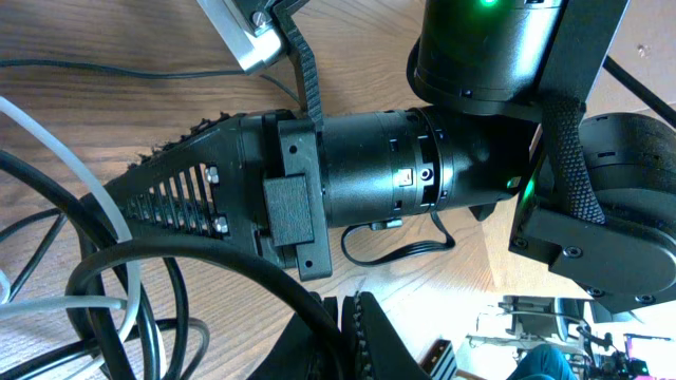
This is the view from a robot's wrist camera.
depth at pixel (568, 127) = 13.4 centimetres.
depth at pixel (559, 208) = 13.8 centimetres.
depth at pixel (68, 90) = 24.7 centimetres.
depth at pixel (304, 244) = 13.7 centimetres.
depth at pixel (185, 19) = 32.6 centimetres.
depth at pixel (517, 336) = 296.4 centimetres.
